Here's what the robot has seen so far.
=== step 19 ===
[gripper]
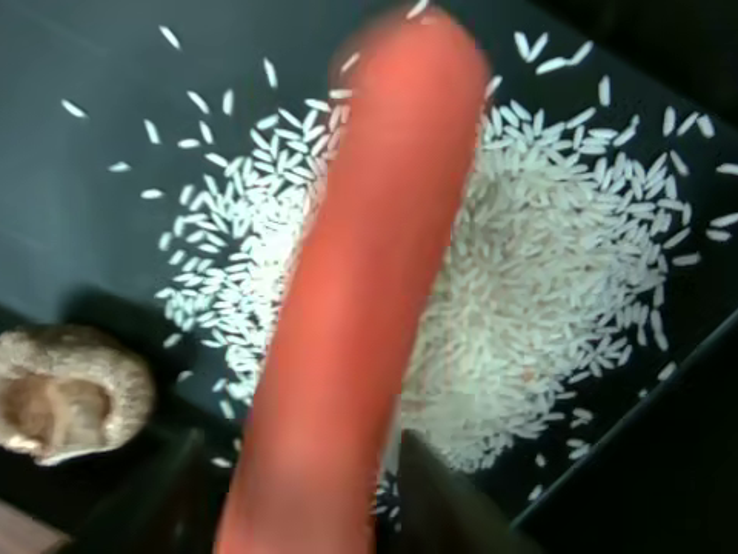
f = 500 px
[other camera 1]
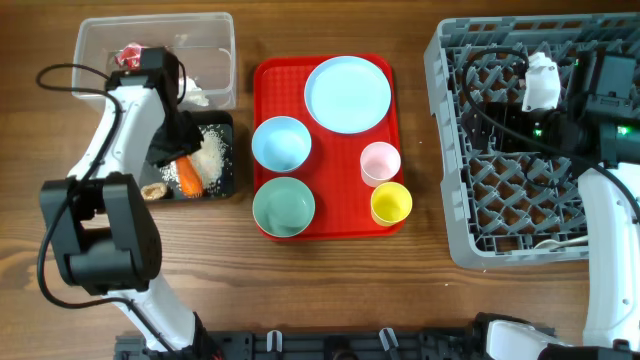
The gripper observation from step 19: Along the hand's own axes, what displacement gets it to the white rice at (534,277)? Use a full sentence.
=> Shift 6.3 cm to the right, 1.3 cm up and 5.0 cm forward.
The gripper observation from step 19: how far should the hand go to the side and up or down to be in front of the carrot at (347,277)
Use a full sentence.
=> The move is 1.1 cm to the right and 2.4 cm up.
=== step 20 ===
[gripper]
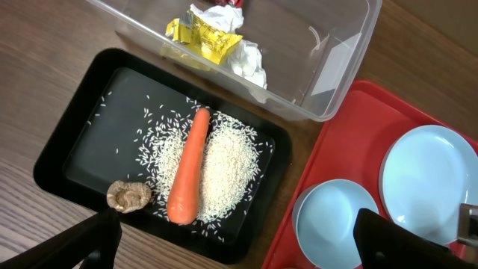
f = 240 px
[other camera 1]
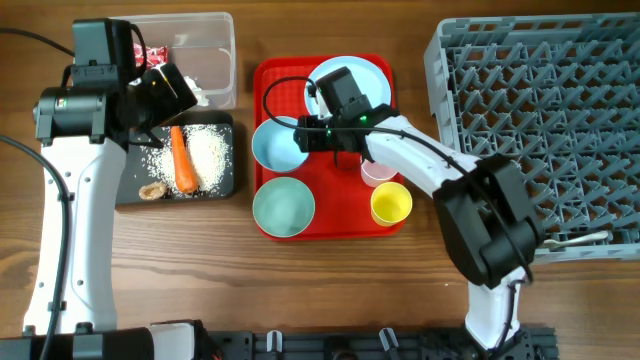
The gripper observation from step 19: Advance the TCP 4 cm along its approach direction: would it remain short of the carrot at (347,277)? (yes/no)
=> No
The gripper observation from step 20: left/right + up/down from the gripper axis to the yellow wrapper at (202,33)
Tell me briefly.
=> Roughly 4.5 cm to the left and 5.3 cm up.
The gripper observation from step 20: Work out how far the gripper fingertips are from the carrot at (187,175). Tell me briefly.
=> Close to 21.8 cm.
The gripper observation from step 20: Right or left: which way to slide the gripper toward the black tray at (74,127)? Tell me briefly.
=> I'd say left.
